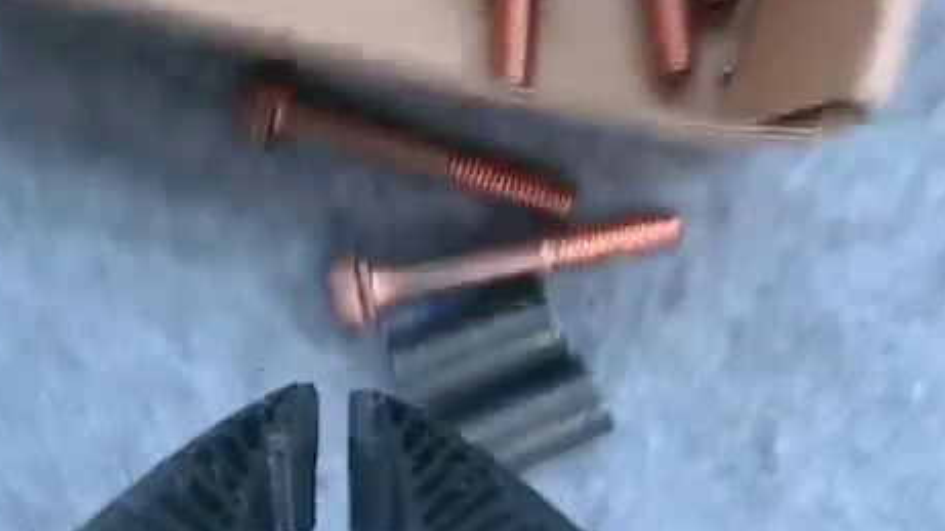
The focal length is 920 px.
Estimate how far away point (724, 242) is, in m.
0.20
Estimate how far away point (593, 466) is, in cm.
20.6
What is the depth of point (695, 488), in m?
0.20
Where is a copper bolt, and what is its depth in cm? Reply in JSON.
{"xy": [367, 290], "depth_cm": 19.8}
